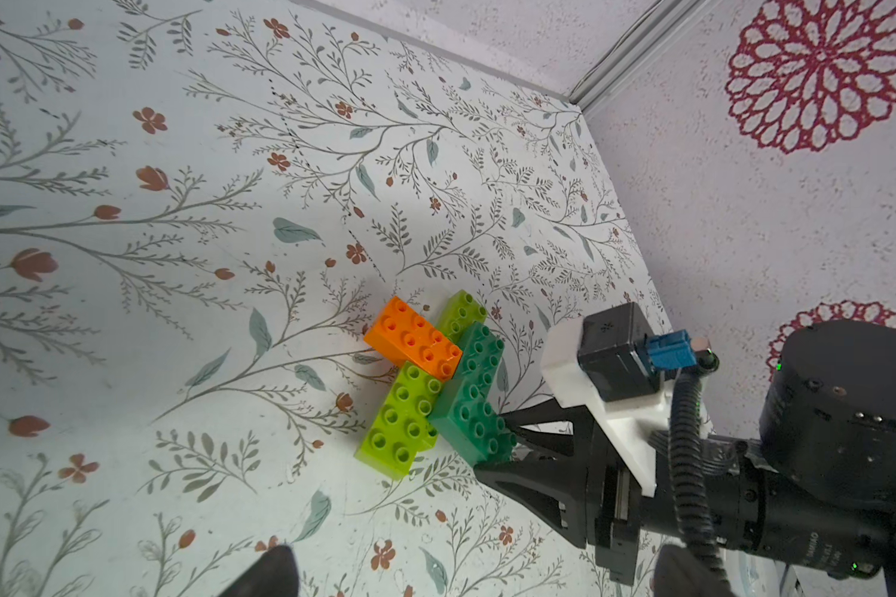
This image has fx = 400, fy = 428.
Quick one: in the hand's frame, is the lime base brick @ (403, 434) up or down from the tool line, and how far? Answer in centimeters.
Move 8.2 centimeters down.

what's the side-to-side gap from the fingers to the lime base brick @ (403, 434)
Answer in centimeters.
Maybe 5.0 centimeters to the left.

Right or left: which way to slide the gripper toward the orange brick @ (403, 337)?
I'm going with left.

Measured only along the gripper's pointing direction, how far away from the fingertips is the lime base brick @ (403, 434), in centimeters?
Around 14.3 centimeters to go.

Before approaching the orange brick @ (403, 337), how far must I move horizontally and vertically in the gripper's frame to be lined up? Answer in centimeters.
The gripper should go 5.4 centimeters to the left and 3.8 centimeters down.

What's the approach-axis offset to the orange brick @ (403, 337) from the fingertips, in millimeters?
Something like 187 millimeters.

